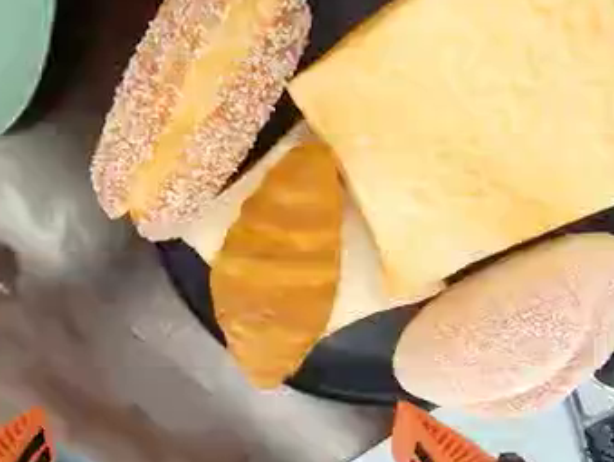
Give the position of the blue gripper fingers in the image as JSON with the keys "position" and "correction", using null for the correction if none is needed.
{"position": "bottom edge", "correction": "the gripper fingers are orange, not blue"}
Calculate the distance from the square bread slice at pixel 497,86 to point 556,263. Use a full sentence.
Point 556,263 lies at a distance from the square bread slice at pixel 497,86 of about 7.4 cm.
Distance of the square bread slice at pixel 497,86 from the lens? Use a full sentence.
The image puts the square bread slice at pixel 497,86 at a depth of 18.4 cm.
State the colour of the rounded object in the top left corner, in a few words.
Pale green
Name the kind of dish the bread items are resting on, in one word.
Plate
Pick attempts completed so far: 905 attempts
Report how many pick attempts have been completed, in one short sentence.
905 pick attempts have been completed.
